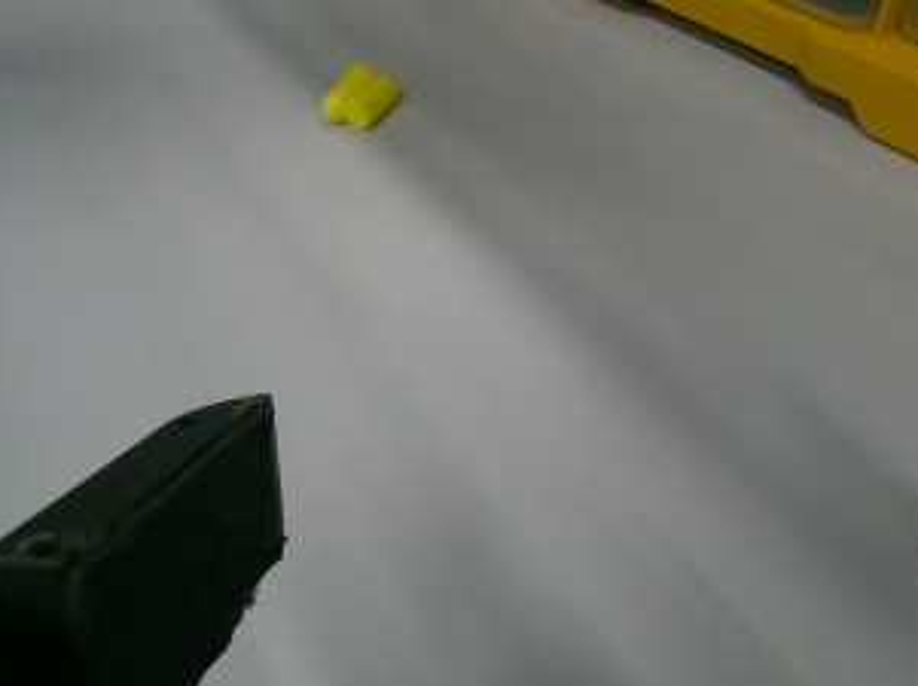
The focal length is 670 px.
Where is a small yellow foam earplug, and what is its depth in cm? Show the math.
Pixel: (364, 96)
Opposite edges: (339, 119), (384, 74)
Span in the image = sqrt((384 - 339)^2 + (119 - 74)^2) = 64 px
True span: about 2.5 cm
Distance from the camera = focal length * true span / span in the image = 670 * 2.5 / 64 = 26.2 cm
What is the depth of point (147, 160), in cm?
25.6
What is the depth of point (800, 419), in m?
0.153
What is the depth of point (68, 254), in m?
0.227
